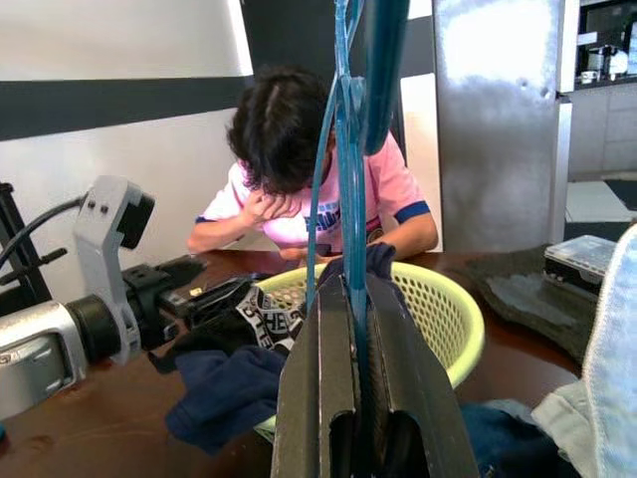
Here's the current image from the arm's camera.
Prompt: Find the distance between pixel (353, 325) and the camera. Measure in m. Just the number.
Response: 0.083

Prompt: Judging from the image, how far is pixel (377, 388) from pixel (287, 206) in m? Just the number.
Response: 0.758

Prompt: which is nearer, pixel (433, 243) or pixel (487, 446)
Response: pixel (487, 446)

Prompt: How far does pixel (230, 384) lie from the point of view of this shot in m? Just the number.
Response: 0.312

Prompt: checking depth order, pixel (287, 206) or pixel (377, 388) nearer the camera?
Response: pixel (377, 388)

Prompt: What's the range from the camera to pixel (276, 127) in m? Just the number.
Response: 0.694

